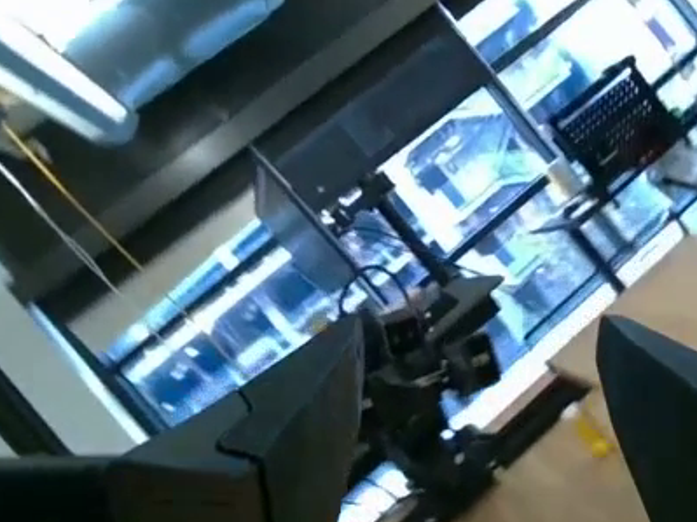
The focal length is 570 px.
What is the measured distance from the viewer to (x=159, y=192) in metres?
3.441

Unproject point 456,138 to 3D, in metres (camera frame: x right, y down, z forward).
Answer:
(0.695, -0.782, 3.532)

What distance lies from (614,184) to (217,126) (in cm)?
224.3

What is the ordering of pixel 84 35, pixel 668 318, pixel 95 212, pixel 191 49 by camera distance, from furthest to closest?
pixel 95 212 > pixel 191 49 > pixel 84 35 > pixel 668 318

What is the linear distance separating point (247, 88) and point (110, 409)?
6.398ft

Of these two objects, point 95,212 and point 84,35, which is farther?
point 95,212

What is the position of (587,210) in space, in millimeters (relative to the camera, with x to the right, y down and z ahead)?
(1056, -223, 2366)

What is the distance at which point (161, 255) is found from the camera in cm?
348.9

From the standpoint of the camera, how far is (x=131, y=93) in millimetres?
2899

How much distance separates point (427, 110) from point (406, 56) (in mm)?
367

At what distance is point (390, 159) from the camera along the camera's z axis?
11.622 feet

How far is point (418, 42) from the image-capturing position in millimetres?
3525

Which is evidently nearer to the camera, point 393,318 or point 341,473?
point 341,473

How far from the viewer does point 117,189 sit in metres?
3.425

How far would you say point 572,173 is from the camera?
2.503 metres

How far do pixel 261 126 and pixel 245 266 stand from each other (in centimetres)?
83.1

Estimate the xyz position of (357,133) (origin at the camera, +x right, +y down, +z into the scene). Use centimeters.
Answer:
(6.3, -80.0, 354.9)

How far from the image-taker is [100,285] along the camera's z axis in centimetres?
347.7

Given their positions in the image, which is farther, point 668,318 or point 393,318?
point 393,318

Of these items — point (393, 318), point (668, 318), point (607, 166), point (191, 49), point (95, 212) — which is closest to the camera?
point (668, 318)

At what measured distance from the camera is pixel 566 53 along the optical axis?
11.535ft

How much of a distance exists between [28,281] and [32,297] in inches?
3.54

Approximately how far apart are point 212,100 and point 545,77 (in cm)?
208.3
